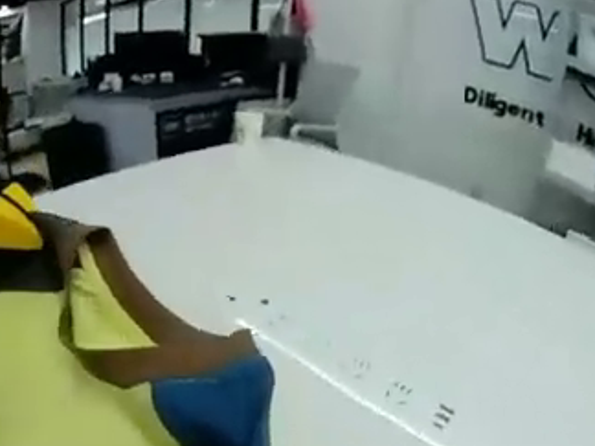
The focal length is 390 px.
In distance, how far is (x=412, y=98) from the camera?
2.370m

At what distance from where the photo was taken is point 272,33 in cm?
233.3

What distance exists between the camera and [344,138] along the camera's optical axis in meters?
2.483

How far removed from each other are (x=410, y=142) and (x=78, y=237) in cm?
250.1

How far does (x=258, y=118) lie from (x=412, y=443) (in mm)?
812

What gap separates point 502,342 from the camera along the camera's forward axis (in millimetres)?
355

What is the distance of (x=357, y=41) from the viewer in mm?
2249

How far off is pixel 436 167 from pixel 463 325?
87.37 inches

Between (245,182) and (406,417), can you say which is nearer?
(406,417)

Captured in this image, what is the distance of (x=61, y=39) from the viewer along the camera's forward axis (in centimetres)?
526.2

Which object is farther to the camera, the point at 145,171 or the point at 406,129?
the point at 406,129

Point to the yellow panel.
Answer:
(19,434)

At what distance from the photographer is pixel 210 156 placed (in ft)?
2.740

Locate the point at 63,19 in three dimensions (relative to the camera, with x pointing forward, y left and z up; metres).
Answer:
(5.158, 3.795, 3.736)

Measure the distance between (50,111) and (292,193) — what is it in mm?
5115

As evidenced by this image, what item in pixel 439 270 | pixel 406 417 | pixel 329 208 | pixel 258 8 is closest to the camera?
pixel 406 417

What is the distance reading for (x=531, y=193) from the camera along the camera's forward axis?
2.056 m

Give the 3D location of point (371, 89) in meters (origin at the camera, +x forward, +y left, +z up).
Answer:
(2.308, -0.472, 0.843)
